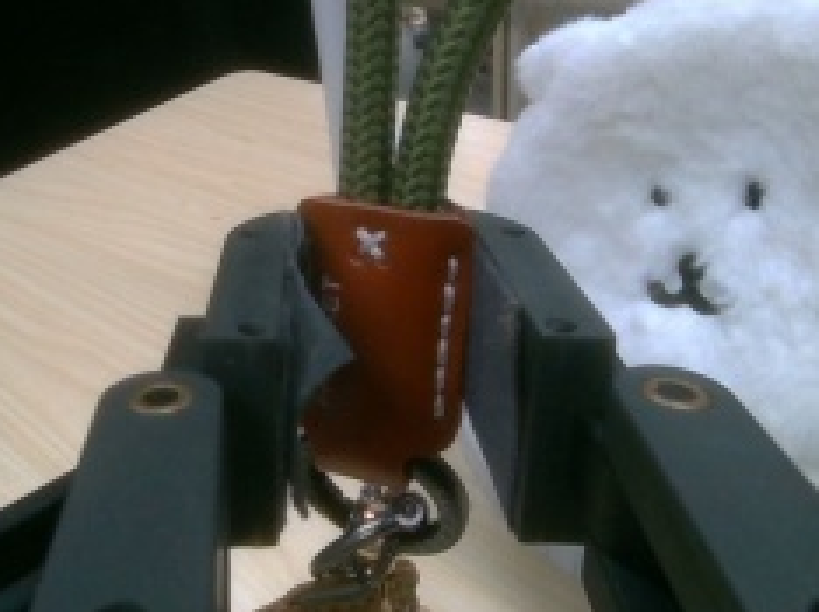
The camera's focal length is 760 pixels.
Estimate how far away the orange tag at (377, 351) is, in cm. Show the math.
Physical size: about 3.5 cm
Edges: (369, 482), (388, 206)
Apparent size = sqrt((388 - 369)^2 + (482 - 206)^2) = 277 px
Distance = focal length * physical size / apparent size = 760 * 3.5 / 277 = 9.6 cm
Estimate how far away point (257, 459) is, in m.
0.075
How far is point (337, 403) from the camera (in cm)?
9.3
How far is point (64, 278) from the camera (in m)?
0.425
